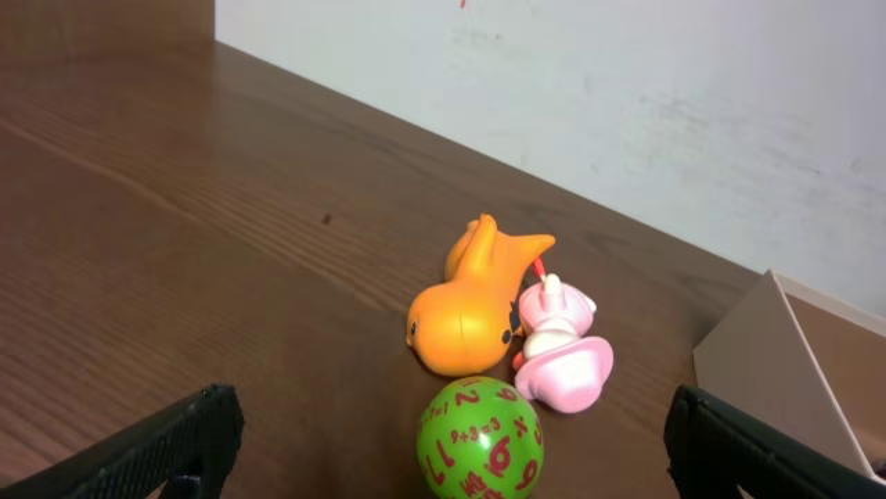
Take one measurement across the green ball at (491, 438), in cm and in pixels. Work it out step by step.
Real span ~ 6.1 cm
Endpoints: (418, 438), (540, 438)
Apparent span = 540 - 418 = 122 px
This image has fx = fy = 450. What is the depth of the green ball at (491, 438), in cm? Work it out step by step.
Distance = focal length * real span / apparent span = 450 * 6.1 / 122 = 22.5 cm
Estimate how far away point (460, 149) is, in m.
0.616
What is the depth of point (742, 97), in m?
0.496
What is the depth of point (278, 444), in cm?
24.1
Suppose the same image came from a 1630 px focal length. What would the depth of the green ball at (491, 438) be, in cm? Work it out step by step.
Distance = focal length * real span / apparent span = 1630 * 6.1 / 122 = 81.5 cm
